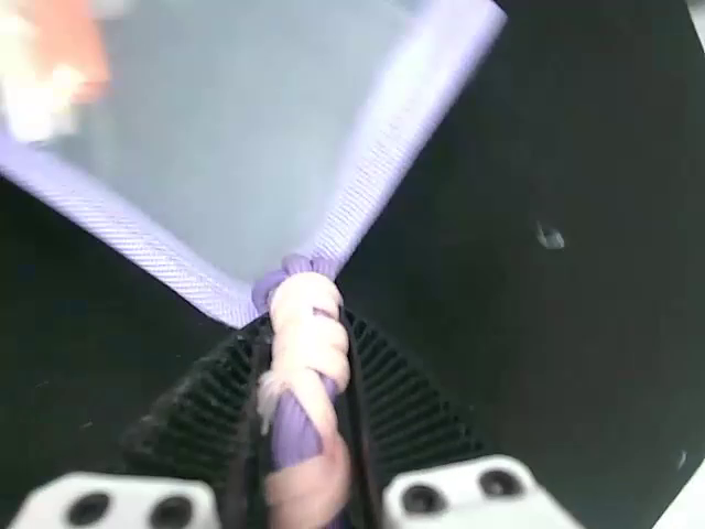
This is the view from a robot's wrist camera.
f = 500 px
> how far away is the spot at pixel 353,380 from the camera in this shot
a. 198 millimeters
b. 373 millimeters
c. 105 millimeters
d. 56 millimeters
c.
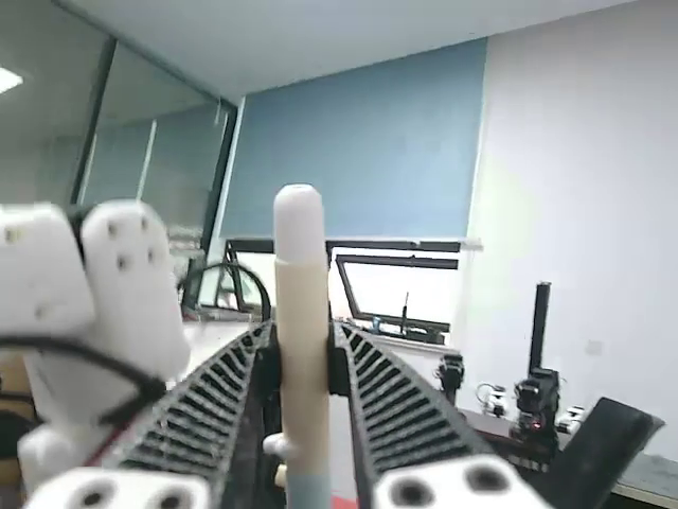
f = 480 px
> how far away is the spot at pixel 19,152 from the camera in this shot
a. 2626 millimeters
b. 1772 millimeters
a.
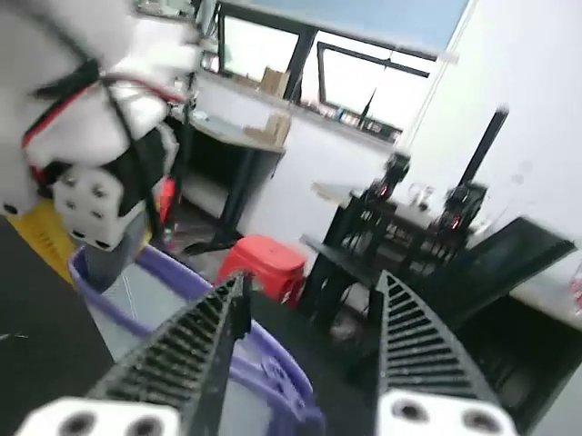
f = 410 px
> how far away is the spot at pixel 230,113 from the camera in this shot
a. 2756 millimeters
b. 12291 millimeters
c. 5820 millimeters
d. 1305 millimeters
a.
